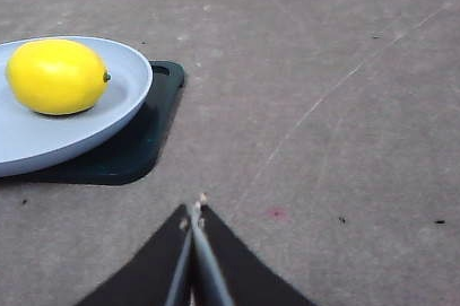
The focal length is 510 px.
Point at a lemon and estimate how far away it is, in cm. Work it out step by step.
Position in the image: (57, 76)
Edge pixels: (7, 76), (109, 76)
Apparent span = 109 − 7 = 102 px
Actual span ≈ 7.4 cm
Depth = focal length × actual span / apparent span = 510 × 7.4 / 102 = 37.0 cm
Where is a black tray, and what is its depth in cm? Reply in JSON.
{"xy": [124, 157], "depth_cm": 35.0}
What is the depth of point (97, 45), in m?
0.457
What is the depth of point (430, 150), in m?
0.343
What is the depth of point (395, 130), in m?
0.365
